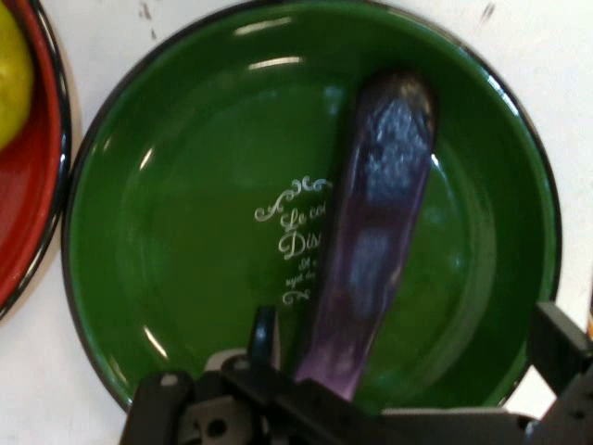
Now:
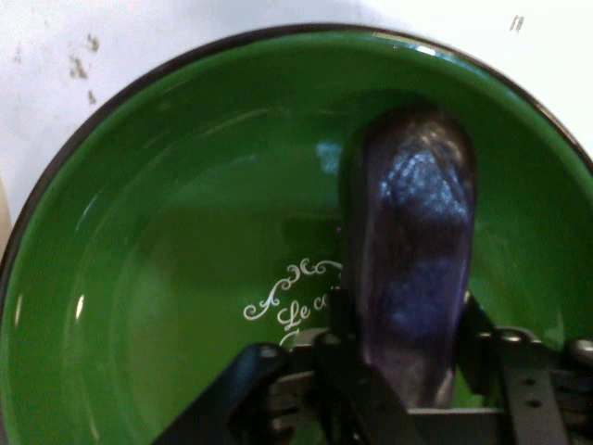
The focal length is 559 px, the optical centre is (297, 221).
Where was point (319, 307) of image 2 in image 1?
[313, 215]
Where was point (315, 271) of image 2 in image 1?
[313, 187]
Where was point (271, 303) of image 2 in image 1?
[277, 209]
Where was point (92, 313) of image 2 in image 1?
[140, 202]
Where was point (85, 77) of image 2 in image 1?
[150, 18]
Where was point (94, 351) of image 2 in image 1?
[140, 231]
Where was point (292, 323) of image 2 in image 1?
[291, 226]
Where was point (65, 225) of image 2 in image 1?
[129, 129]
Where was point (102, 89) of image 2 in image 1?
[162, 29]
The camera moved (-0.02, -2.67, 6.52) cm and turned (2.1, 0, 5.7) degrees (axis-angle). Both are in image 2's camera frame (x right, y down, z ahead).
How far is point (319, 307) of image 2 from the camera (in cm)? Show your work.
In image 1: (313, 215)
Lens distortion: small
Corrected for the turn = (313, 215) rotated by (-2.1, 0, -5.7) degrees = (313, 234)
Disparity in y = 234 − 307 = -73 px
Pixels from centre = 234 − 221 = 13 px
Depth = (focal length × move down − pixels from centre × move ahead) / disparity = (559 × (-2.67) − 13 × 6.52) / (-73) = (-1492.53 − 84.76) / (-73) = -1577.29 / (-73) = 21.6 cm
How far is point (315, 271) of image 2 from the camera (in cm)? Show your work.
In image 1: (313, 187)
Lens distortion: small
Corrected for the turn = (313, 187) rotated by (-2.1, 0, -5.7) degrees = (311, 206)
Disparity in y = 206 − 271 = -65 px
Pixels from centre = 206 − 221 = -15 px
Depth = (focal length × move down − pixels from centre × move ahead) / disparity = (559 × (-2.67) − (-15) × 6.52) / (-65) = (-1492.53 − (-97.8)) / (-65) = -1394.73 / (-65) = 21.5 cm
